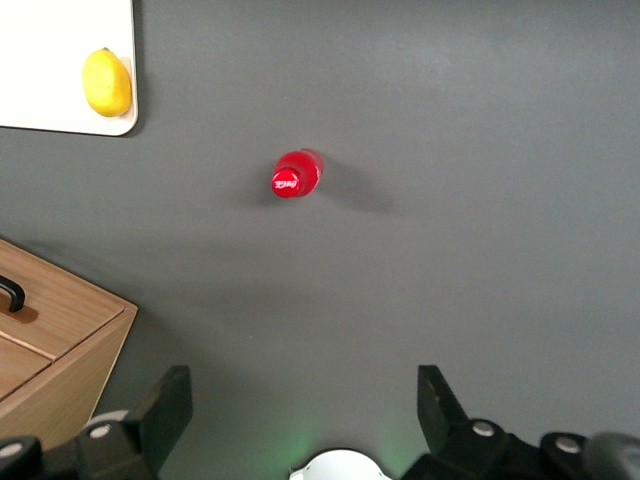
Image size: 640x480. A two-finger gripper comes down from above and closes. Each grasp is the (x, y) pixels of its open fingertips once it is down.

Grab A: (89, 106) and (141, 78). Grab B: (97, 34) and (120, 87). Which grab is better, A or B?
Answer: A

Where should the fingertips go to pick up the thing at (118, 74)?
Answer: [[81, 90], [144, 79]]

